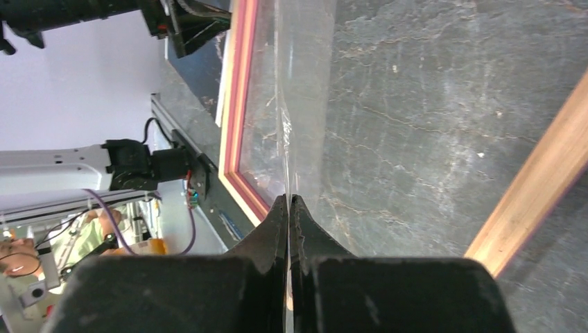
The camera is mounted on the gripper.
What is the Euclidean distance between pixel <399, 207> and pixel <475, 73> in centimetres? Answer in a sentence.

That's roughly 10.1 centimeters.

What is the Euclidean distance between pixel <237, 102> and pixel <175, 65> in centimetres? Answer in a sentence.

That's roughly 27.4 centimeters.

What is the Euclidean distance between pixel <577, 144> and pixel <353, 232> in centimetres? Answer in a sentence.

That's roughly 16.4 centimeters.

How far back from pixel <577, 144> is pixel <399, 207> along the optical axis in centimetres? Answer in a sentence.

Depth difference is 8.8 centimeters.

